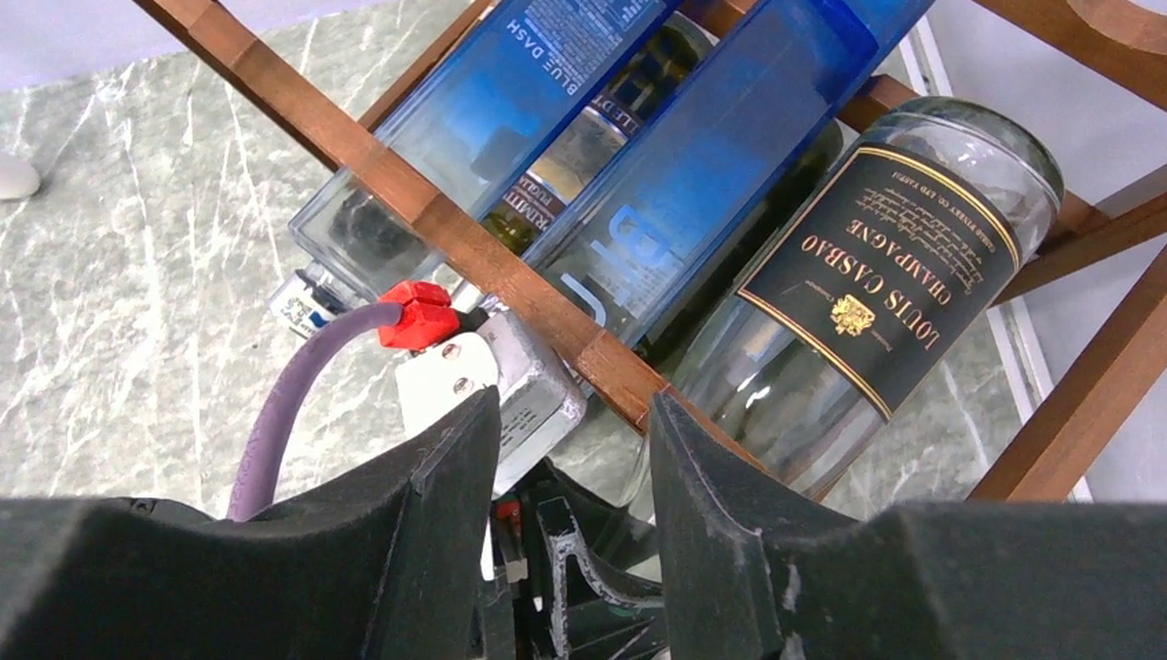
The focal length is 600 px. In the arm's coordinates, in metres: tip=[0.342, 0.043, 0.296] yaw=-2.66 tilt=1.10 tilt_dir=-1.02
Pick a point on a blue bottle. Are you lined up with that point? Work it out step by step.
Blue bottle: at (666, 202)
Spot straight below the gripper: (644, 443)
Error right in the image ~ 0.023 m
Error up in the image ~ 0.093 m
Image right, in the arm's axes = (cos(yaw), sin(yaw)) = (cos(-2.66), sin(-2.66)) = (-0.886, -0.463)
Image up, in the arm's axes = (-sin(yaw), cos(yaw)) = (0.463, -0.886)
Move = error right * image right + error up * image up = 0.023 * (-0.886, -0.463) + 0.093 * (0.463, -0.886) = (0.023, -0.093) m
New position = tip + move = (0.342, 0.043) + (0.023, -0.093) = (0.365, -0.050) m
Distance to move = sqrt(0.023**2 + (-0.093)**2) = 0.096 m
Lined up (within 0.02 m)? 0.096 >= 0.02, so no
